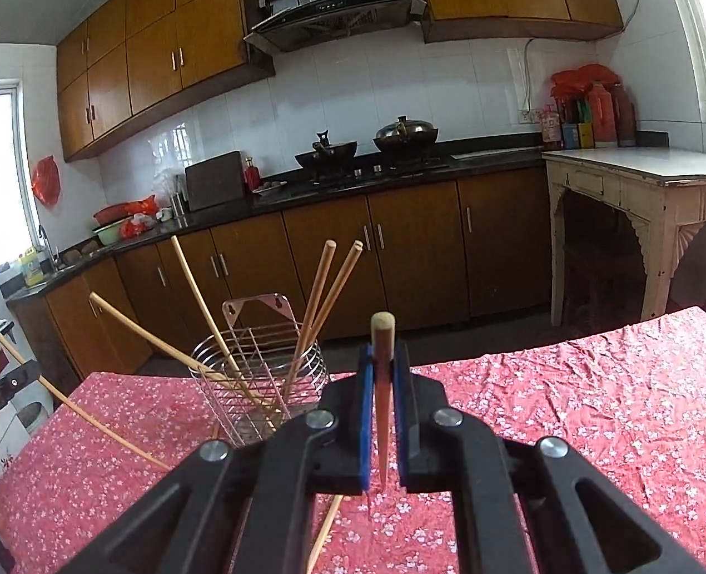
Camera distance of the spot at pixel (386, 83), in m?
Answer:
1.61 m
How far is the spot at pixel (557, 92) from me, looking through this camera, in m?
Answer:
1.40 m
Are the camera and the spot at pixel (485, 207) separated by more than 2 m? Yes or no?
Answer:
No
